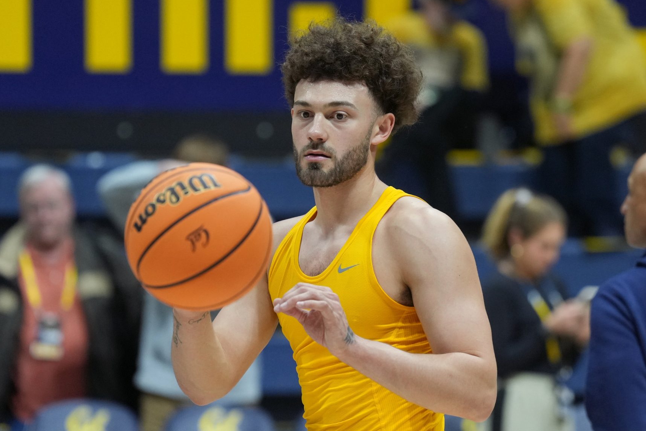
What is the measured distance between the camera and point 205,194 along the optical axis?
5.00 m

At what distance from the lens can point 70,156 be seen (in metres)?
14.3

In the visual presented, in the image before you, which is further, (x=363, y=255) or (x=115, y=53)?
(x=115, y=53)

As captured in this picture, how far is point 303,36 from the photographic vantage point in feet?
18.5

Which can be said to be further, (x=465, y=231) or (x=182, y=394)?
(x=465, y=231)

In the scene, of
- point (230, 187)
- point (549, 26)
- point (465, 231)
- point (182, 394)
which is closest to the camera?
point (230, 187)

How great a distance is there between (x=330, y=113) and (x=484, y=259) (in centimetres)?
773

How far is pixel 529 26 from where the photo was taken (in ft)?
41.4

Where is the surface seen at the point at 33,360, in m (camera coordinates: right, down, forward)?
(-1.59, 0.80, 10.34)

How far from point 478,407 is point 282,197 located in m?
8.97

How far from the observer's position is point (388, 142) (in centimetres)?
1304

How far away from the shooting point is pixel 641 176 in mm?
6298

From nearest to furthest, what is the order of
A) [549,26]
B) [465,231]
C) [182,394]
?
[182,394], [549,26], [465,231]

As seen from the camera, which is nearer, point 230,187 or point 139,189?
point 230,187

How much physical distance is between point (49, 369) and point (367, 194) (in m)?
5.27

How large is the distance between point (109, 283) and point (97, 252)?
0.28 m

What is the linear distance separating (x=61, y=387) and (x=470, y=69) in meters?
4.59

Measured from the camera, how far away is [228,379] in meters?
5.40

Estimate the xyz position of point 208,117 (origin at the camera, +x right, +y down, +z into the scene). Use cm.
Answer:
(-90, -76, 1467)

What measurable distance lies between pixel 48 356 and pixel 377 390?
5.48 metres

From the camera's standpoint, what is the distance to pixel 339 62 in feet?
17.5

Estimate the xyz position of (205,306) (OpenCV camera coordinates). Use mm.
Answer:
(-308, 239, 4943)

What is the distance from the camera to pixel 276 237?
5.88 metres
